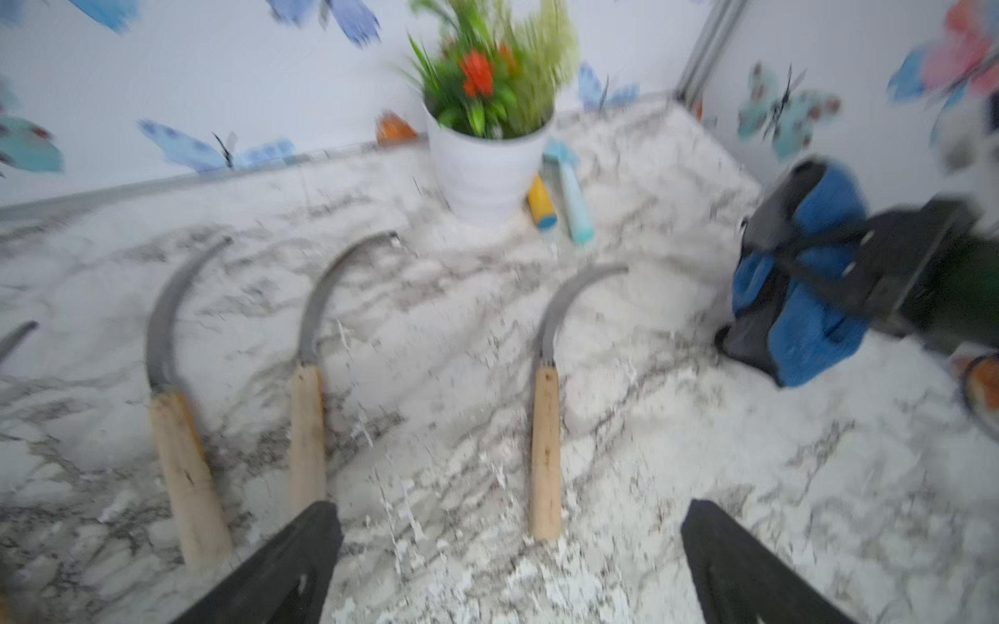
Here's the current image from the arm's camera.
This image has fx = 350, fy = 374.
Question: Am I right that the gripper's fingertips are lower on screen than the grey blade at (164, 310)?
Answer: Yes.

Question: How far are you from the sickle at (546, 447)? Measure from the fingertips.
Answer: About 7.7 inches straight-line.

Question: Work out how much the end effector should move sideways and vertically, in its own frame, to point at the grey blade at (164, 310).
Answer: Go 12.2 inches to the left and 2.0 inches down.

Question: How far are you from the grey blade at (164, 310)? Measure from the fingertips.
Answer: About 15.3 inches straight-line.

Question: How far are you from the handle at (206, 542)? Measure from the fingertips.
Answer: About 10.0 inches straight-line.

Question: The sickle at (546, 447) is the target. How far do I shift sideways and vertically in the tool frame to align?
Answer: To line the gripper up with the sickle at (546, 447) in its own frame, it should move 1.3 inches to the right and 5.0 inches down.

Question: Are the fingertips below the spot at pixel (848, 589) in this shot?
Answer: No.

